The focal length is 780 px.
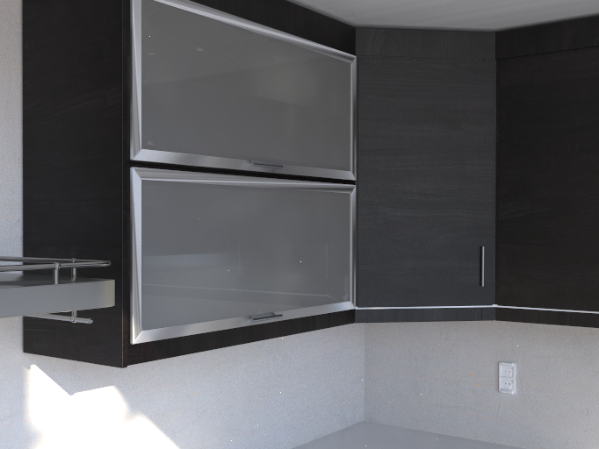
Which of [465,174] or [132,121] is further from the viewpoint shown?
[465,174]

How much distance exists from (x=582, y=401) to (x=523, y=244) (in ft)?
2.07

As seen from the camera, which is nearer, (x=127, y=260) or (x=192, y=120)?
(x=127, y=260)

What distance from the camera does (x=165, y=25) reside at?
172 centimetres

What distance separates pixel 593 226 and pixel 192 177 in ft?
3.96

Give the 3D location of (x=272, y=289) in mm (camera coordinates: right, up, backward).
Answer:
(-70, -171, -2039)

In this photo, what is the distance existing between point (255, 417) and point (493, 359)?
887mm

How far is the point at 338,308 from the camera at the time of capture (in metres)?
2.29

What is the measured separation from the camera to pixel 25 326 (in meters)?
1.82

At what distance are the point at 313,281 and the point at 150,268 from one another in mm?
625

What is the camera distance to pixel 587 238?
229 centimetres

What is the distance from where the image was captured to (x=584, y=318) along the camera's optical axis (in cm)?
230

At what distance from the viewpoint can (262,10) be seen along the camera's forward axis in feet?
6.60

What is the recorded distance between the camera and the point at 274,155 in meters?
2.05

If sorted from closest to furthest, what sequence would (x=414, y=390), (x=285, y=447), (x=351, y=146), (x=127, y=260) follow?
(x=127, y=260), (x=351, y=146), (x=285, y=447), (x=414, y=390)

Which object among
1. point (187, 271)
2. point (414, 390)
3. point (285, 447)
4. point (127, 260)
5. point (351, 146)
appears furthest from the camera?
point (414, 390)

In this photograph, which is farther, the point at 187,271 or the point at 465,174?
the point at 465,174

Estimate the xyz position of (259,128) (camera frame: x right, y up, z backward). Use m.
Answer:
(-0.10, 0.25, -1.99)

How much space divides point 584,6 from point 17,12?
1527 millimetres

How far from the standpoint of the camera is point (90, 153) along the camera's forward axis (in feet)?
5.52

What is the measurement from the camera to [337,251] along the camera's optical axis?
7.52ft

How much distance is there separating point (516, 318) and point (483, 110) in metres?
0.65

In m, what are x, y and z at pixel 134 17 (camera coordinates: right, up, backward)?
(-0.35, 0.44, -1.65)
